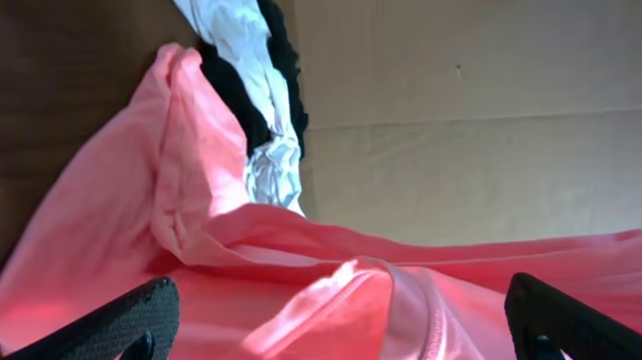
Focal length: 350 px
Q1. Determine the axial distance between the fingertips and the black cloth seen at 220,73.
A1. 15.2 inches.

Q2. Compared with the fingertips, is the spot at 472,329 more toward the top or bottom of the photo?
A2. Bottom.

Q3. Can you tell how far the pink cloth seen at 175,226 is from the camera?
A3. 13.4 inches.

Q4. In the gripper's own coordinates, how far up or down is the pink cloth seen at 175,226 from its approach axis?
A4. Down: 5.1 inches.

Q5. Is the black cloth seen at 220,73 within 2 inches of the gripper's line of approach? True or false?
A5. False.

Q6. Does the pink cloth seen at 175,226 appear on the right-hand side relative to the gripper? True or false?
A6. False.

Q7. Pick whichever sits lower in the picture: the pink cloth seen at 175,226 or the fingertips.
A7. The fingertips.

